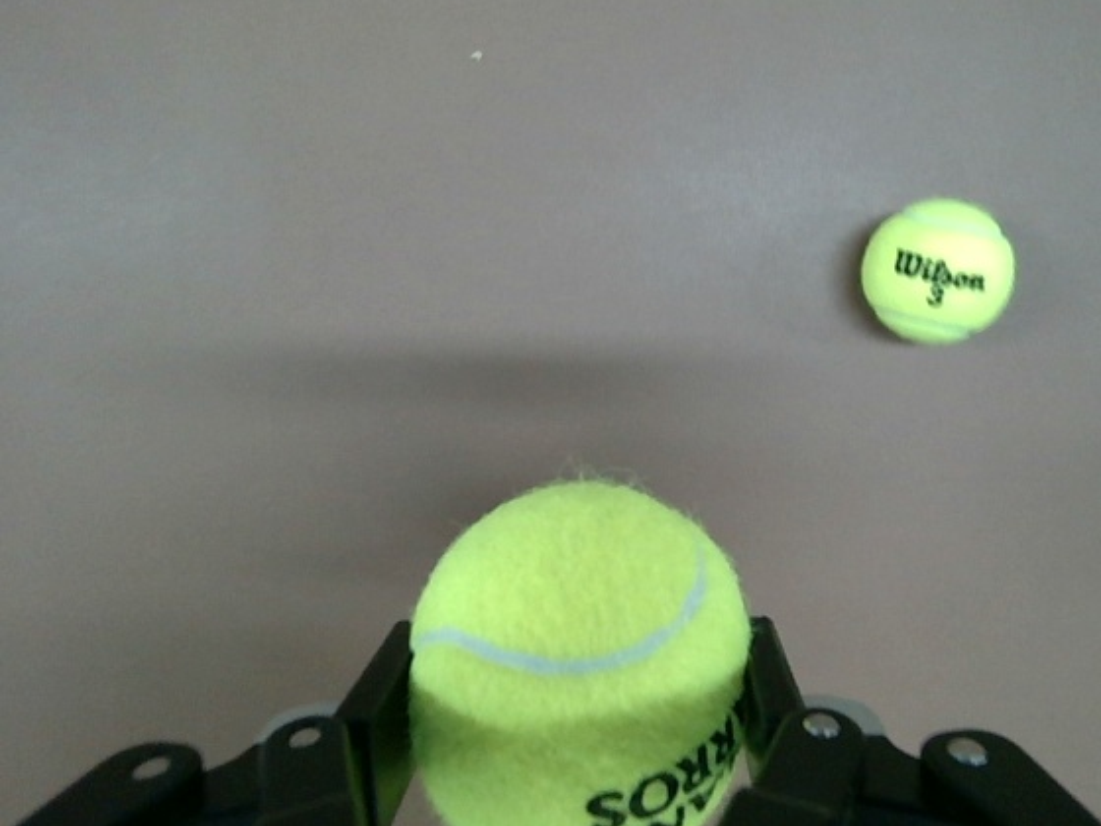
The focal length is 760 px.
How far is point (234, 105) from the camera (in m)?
0.398
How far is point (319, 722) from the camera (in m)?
0.114
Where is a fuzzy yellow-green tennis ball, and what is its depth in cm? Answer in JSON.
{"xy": [582, 626], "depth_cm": 12.0}
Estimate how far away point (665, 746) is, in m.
0.116
